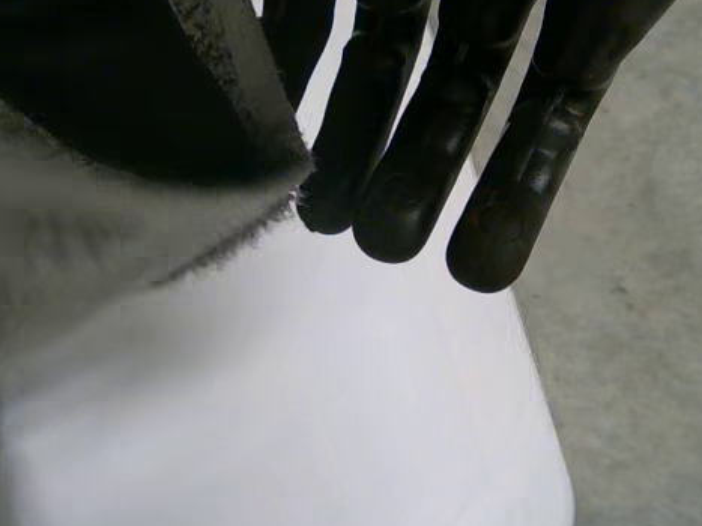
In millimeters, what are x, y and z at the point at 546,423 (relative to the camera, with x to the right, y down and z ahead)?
(212, 175, 657)

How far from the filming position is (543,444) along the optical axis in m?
0.642

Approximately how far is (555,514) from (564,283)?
24.3cm

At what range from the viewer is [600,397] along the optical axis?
0.642 m

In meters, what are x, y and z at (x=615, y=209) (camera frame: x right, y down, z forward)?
(0.259, -0.052, 0.601)

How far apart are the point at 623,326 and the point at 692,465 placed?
15.0cm

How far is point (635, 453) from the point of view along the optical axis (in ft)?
2.075

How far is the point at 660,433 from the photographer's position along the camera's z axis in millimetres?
615

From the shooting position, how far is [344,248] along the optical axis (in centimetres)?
44.9

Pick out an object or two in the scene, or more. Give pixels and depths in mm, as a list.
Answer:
- floor (674, 311): 588 mm

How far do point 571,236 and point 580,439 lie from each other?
22.4 centimetres

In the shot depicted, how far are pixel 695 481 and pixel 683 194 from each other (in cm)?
28.5

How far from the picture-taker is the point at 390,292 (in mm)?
479

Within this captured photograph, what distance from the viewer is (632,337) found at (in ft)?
2.014

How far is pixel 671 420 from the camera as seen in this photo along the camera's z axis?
607 millimetres
